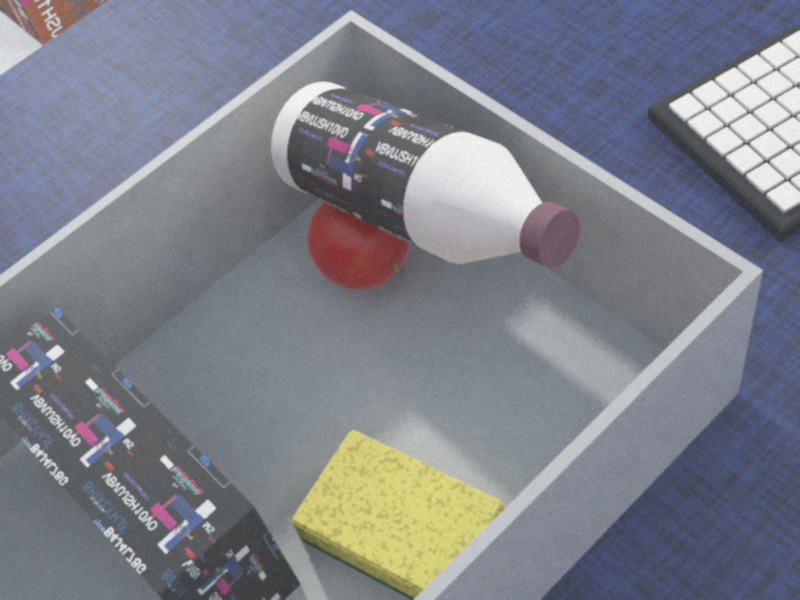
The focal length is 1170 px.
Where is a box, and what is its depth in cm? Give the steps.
Pixel: (136, 471)
Opposite edges: (92, 519), (185, 437)
Size in pixels = √((185 − 92)² + (519 − 437)²) = 124 px
True size ≈ 5.8 cm
Depth = focal length × true size ÷ size in pixels = 1170 × 5.8 ÷ 124 = 54.7 cm
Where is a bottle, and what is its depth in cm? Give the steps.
Pixel: (416, 178)
Opposite edges: (404, 240), (447, 125)
Size in pixels = √((447 − 404)² + (240 − 125)²) = 123 px
True size ≈ 6.4 cm
Depth = focal length × true size ÷ size in pixels = 1170 × 6.4 ÷ 123 = 60.9 cm
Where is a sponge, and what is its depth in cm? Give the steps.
Pixel: (391, 515)
Opposite edges: (365, 574), (424, 464)
Size in pixels = √((424 − 365)² + (574 − 464)²) = 125 px
True size ≈ 6.6 cm
Depth = focal length × true size ÷ size in pixels = 1170 × 6.6 ÷ 125 = 61.8 cm
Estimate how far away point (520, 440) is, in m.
0.662
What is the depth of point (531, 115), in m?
0.804
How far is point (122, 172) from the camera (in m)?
0.827
